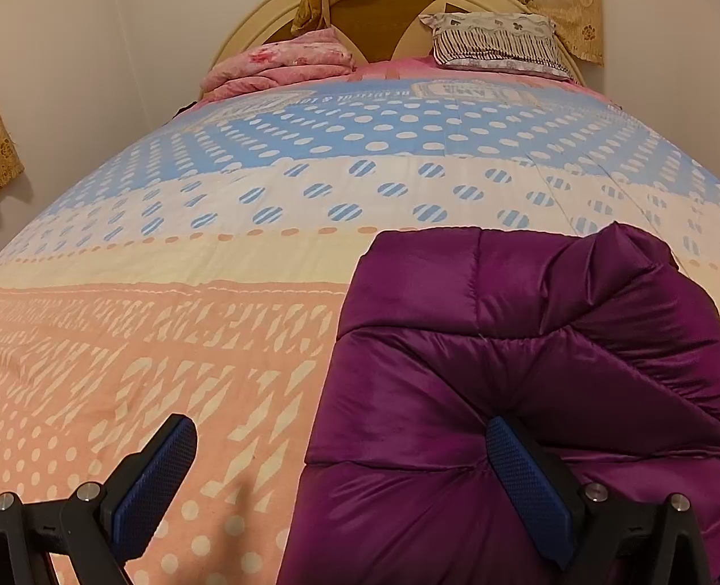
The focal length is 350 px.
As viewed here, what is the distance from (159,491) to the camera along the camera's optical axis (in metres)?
0.071

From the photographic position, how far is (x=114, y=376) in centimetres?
18.7

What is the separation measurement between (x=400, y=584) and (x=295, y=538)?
0.107 ft

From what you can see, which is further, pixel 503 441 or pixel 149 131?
pixel 149 131

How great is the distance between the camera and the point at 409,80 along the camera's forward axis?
0.856 m

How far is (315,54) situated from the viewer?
3.434 feet

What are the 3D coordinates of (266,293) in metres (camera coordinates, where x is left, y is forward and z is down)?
(0.063, 0.231, 0.000)

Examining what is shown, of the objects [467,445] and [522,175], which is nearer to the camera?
[467,445]

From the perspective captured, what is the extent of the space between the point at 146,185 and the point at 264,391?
456mm

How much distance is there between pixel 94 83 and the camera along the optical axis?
1248 millimetres

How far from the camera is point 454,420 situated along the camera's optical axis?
0.100 m

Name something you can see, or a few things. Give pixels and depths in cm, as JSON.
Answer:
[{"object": "folded purple puffer jacket", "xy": [536, 379], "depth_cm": 9.1}, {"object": "striped pillow", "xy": [496, 43], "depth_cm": 103.1}, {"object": "quilt", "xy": [223, 265], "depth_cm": 26.4}, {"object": "folded pink blanket", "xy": [279, 65], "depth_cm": 104.8}]

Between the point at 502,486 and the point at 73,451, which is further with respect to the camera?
the point at 73,451

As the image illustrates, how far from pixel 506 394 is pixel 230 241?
0.260 metres

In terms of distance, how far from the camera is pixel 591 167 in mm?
359

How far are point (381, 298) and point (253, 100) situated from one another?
101.9cm

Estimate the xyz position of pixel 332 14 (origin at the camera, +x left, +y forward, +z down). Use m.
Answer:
(0.101, 1.220, -1.267)

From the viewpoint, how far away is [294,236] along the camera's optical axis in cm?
28.2
